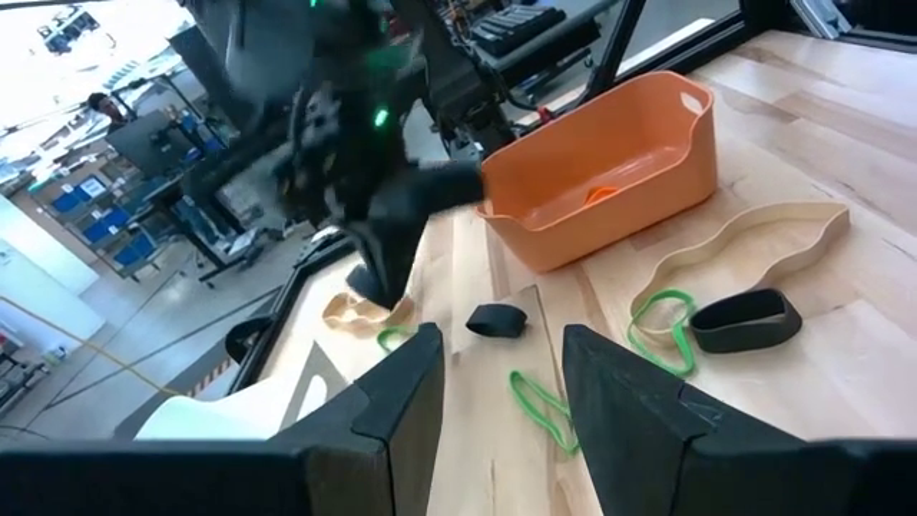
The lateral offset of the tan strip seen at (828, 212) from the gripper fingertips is 23 centimetres to the right.
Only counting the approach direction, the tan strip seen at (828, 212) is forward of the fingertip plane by 20 centimetres.
